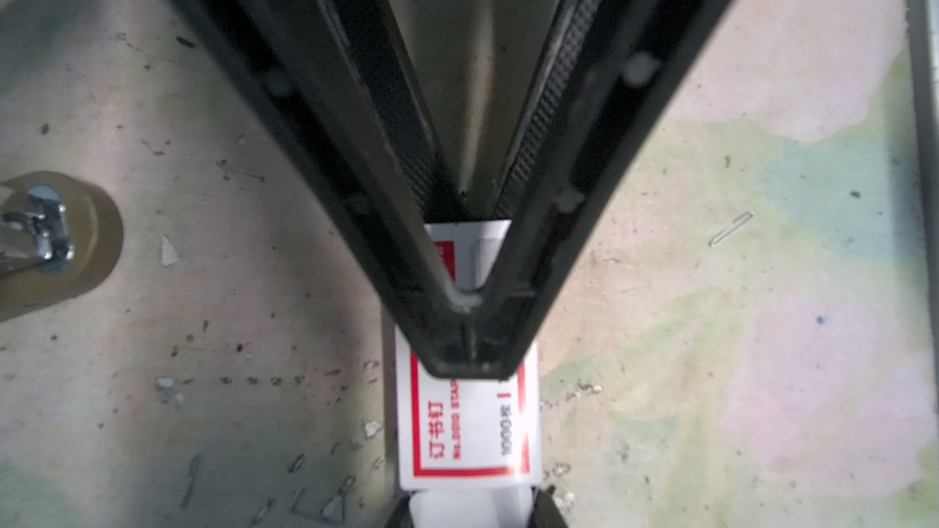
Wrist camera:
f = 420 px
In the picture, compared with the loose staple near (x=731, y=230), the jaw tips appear lower.
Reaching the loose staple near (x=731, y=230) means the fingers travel 6.5 centimetres to the right, 4.9 centimetres up and 3.4 centimetres forward.
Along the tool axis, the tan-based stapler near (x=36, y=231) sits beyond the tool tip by 2.6 centimetres.
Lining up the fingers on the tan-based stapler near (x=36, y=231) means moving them 9.4 centimetres to the left and 5.3 centimetres up.
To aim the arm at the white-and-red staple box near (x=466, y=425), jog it 0.0 centimetres to the left and 2.2 centimetres up.
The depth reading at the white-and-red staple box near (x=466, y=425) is 8.7 centimetres.
